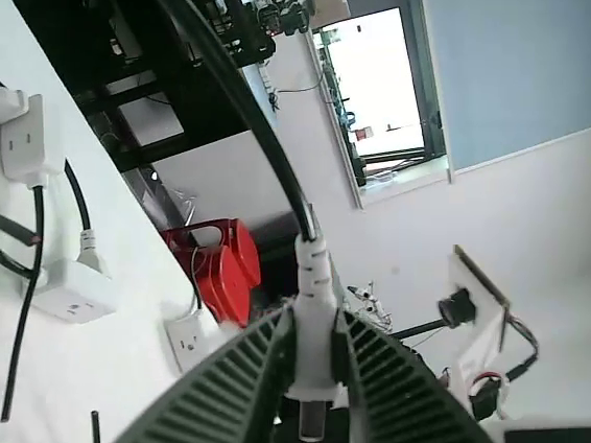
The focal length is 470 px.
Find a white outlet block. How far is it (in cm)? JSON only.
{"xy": [77, 295], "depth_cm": 27.5}
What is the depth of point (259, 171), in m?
2.133
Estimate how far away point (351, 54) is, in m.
2.040
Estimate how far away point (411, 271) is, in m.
2.536
